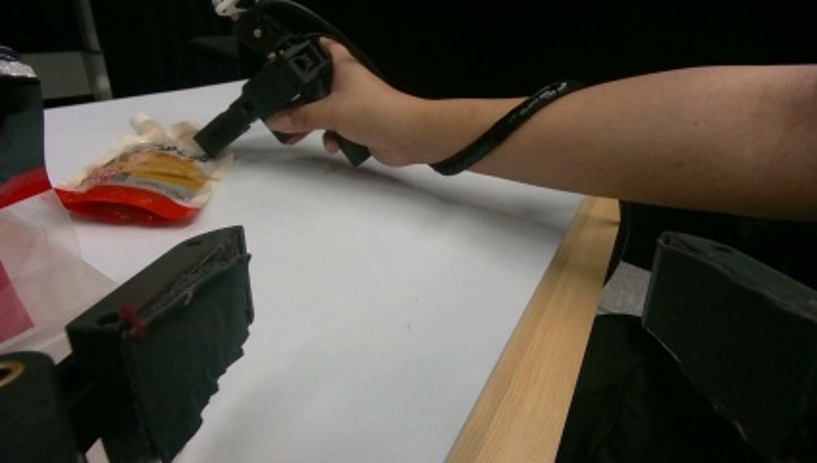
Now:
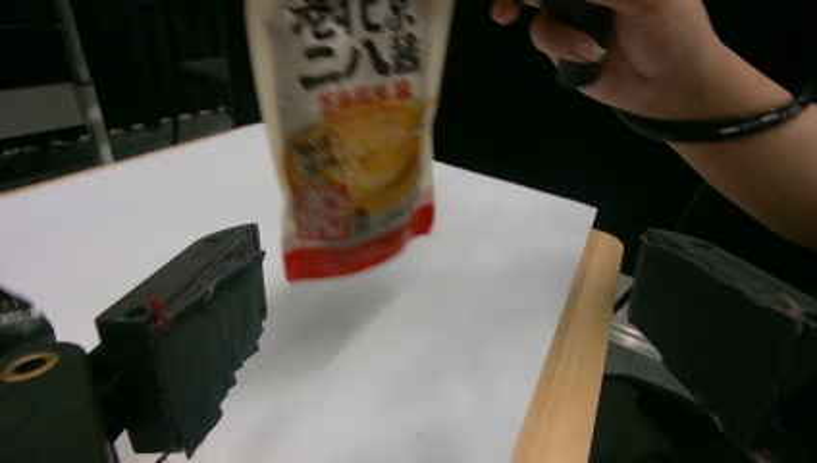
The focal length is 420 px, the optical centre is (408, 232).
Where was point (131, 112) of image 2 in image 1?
[139, 85]
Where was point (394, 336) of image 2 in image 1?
[383, 251]
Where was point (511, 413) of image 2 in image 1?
[496, 320]
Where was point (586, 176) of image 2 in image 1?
hidden
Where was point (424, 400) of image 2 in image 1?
[409, 303]
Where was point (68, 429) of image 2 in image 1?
on the gripper
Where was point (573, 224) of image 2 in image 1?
hidden
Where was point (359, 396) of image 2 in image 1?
[344, 295]
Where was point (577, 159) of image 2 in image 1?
hidden
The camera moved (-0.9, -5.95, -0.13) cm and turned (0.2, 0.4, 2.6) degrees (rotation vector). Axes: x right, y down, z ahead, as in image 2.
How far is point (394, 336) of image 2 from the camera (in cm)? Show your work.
Match in image 1: (383, 251)
Lens distortion: small
Corrected for the turn = (383, 251) rotated by (-0.2, -0.4, -2.6) degrees = (381, 254)
Shift in y = 254 - 336 = -82 px
Pixels from centre = 254 - 232 = 22 px
Depth = (focal length * move down - pixels from centre * move ahead) / shift = (420 * (-5.95) - 22 * (-0.13)) / (-82) = (-2499 - (-2.86)) / (-82) = -2496.14 / (-82) = 30.4 cm
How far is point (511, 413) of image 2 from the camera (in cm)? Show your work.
Match in image 1: (496, 320)
Lens distortion: small
Corrected for the turn = (496, 320) rotated by (-0.2, -0.4, -2.6) degrees = (497, 317)
Shift in y = 317 - 413 = -96 px
Pixels from centre = 317 - 232 = 85 px
Depth = (focal length * move down - pixels from centre * move ahead) / shift = (420 * (-5.95) - 85 * (-0.13)) / (-96) = (-2499 - (-11.05)) / (-96) = -2487.95 / (-96) = 25.9 cm
